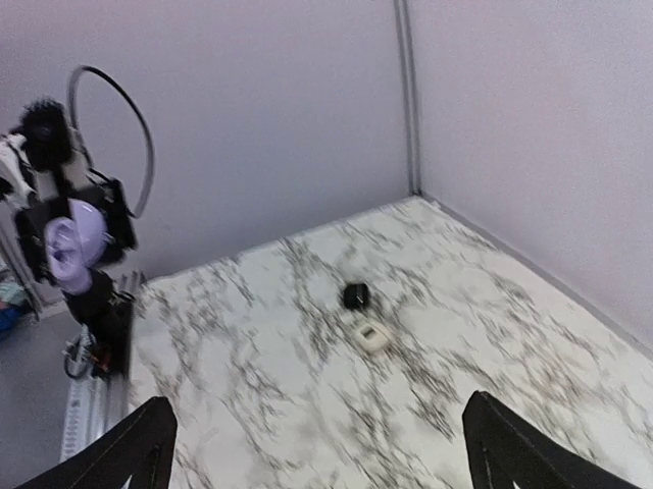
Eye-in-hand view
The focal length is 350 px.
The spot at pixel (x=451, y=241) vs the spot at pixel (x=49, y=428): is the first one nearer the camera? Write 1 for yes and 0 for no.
0

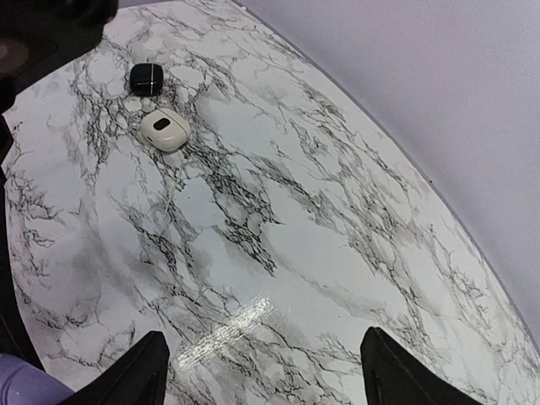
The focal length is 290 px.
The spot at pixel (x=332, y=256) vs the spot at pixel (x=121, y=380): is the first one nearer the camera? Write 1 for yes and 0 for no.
0

